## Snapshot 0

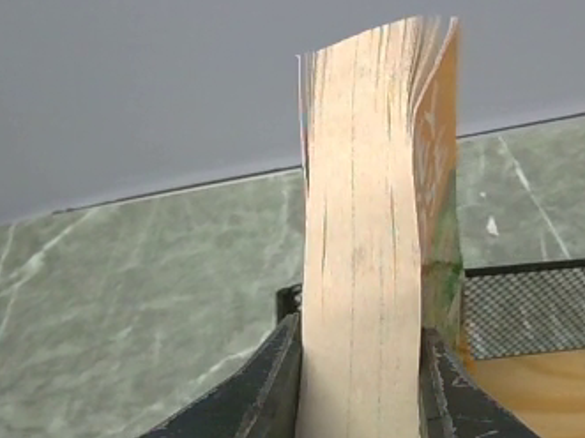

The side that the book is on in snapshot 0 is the right.
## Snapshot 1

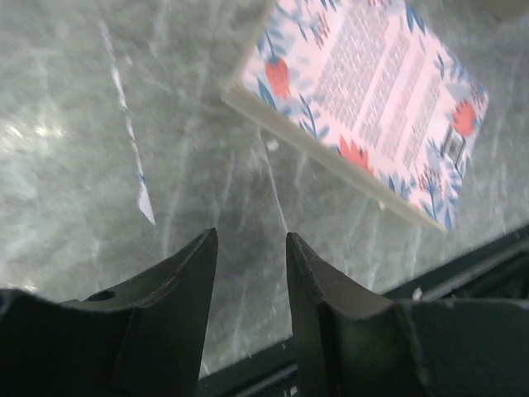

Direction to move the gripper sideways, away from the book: left.
